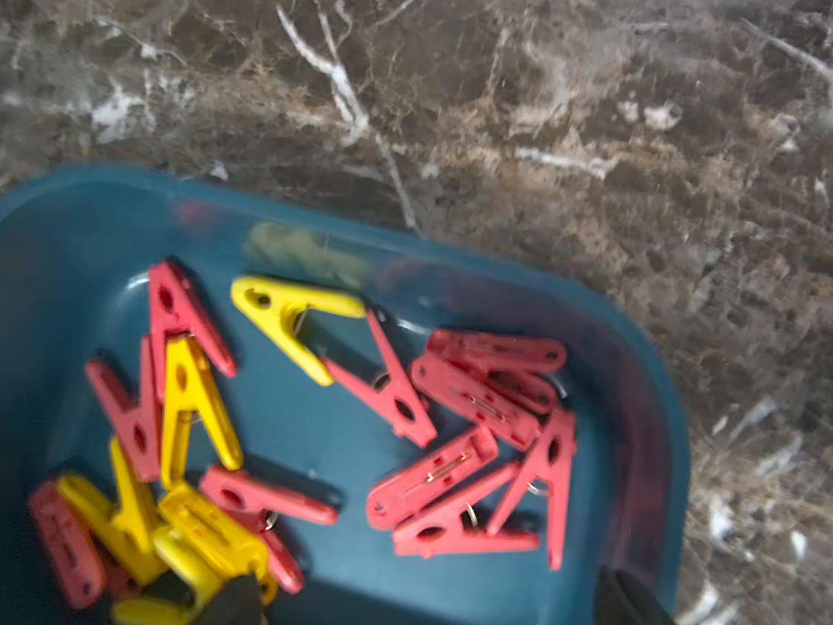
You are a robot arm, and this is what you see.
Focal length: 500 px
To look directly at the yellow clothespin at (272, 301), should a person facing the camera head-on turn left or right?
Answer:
right
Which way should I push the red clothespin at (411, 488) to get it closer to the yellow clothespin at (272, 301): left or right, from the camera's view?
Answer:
left
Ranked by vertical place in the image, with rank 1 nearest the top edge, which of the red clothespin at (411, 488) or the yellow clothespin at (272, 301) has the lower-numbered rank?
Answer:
the yellow clothespin
